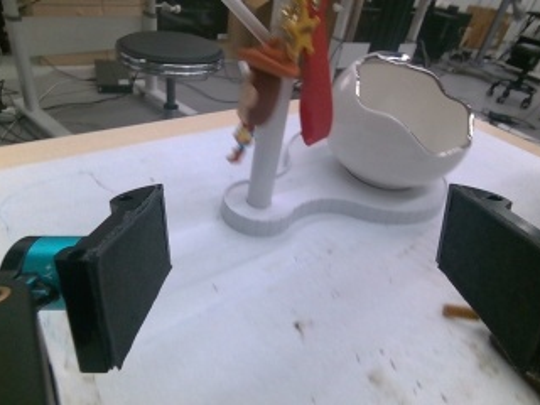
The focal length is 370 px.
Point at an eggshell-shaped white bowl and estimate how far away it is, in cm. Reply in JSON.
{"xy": [402, 127], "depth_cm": 28.2}
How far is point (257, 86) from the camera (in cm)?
21.7
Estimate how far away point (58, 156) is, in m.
0.326
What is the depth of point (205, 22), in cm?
260.7
